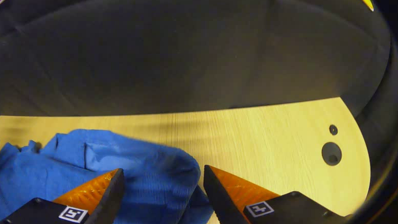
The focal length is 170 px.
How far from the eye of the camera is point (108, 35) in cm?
15.1

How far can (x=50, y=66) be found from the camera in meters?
0.163

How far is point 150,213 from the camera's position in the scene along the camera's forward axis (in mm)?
153

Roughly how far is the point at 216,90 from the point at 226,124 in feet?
0.228

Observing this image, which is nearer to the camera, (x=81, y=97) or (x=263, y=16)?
(x=263, y=16)

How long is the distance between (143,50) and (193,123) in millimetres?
160

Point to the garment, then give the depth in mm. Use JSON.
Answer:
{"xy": [88, 155], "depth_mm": 209}

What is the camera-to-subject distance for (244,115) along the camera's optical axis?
29.7 cm

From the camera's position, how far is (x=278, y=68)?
0.232m

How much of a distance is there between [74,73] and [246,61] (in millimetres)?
257

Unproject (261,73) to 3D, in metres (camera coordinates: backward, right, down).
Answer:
(-0.239, 0.102, -0.065)

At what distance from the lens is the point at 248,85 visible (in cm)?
26.0

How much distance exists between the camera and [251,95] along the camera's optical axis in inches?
11.18

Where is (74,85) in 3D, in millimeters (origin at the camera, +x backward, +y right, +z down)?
(-208, -201, -49)

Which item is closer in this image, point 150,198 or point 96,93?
point 150,198

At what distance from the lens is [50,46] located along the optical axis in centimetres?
13.7

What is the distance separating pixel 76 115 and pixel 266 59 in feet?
1.242

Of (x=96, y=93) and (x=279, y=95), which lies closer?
(x=96, y=93)
